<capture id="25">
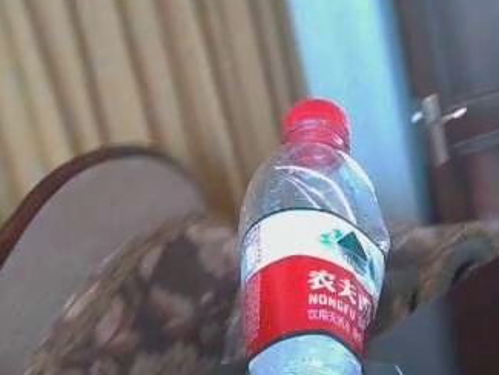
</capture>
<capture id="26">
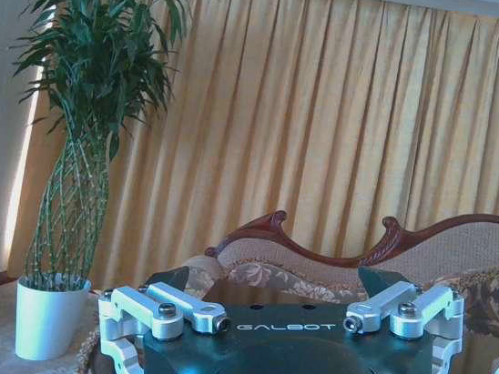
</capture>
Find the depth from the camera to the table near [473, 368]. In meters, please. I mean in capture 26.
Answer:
~0.49 meters
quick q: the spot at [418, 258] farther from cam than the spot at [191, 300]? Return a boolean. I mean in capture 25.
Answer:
False
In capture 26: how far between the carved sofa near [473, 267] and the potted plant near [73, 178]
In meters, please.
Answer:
~1.98 meters
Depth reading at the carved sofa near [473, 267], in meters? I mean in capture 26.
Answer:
~1.67 meters
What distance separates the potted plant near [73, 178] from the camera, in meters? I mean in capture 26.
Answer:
~1.77 meters
